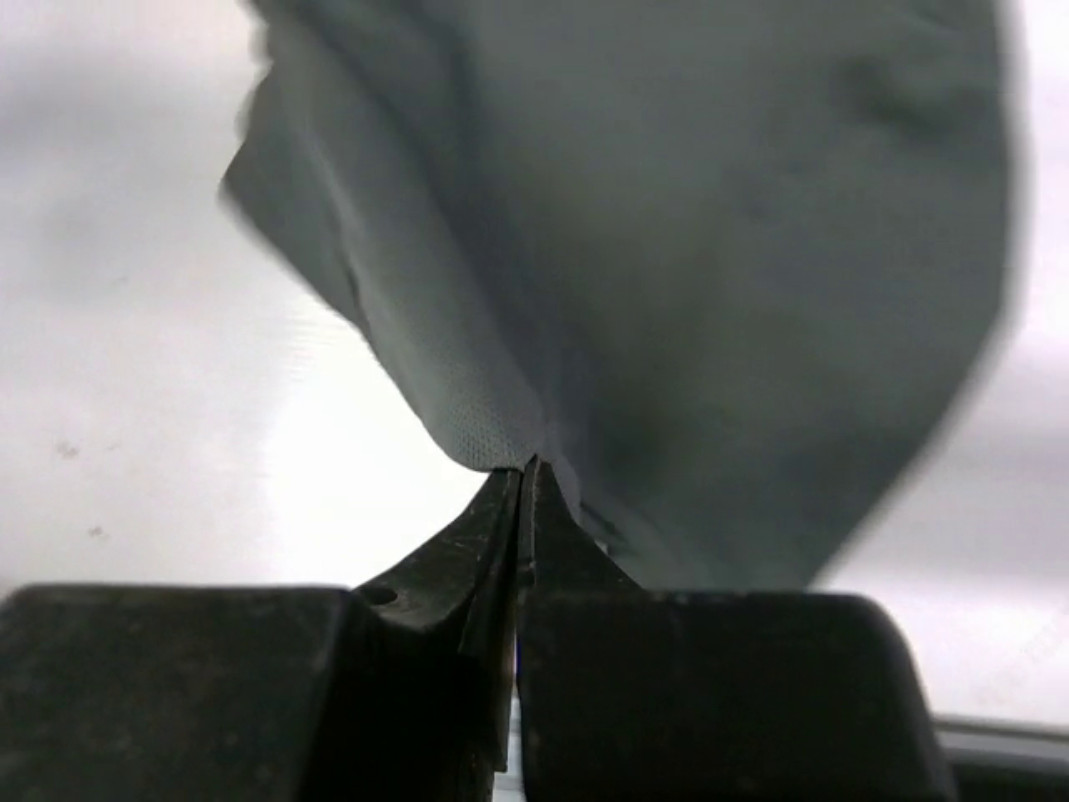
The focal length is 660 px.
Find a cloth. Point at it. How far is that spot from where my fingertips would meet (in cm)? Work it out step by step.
Where the fingertips would meet: at (524, 479), depth ≈ 14.9 cm
Cloth: at (670, 249), depth ≈ 27.4 cm
Forward = object depth - fingertip depth = 27.4 - 14.9 = 12.5 cm
Right of the fingertips ≈ 5.6 cm
Down from the fingertips ≈ -8.0 cm
Distance = √(forward² + right² + down²) = √(12.5² + 5.6² + (-8.0)²) = 15.9 cm
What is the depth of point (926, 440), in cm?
27.7
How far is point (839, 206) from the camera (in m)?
0.269
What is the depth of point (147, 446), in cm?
30.7
